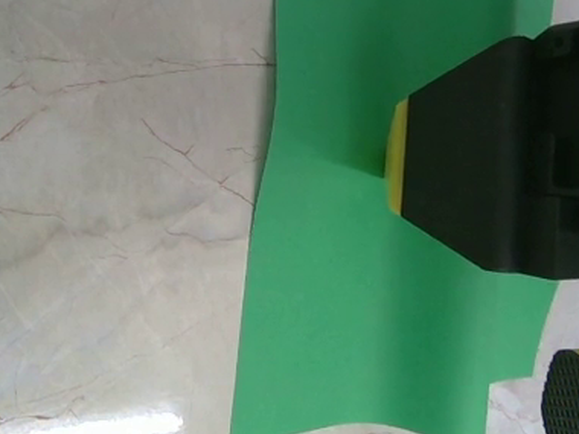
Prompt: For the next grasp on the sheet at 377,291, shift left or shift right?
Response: right

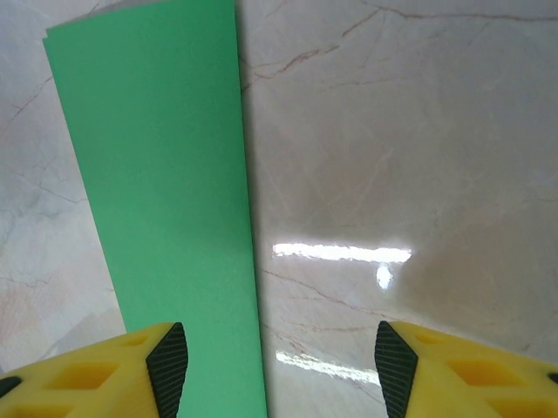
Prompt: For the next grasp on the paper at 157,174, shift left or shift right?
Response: left

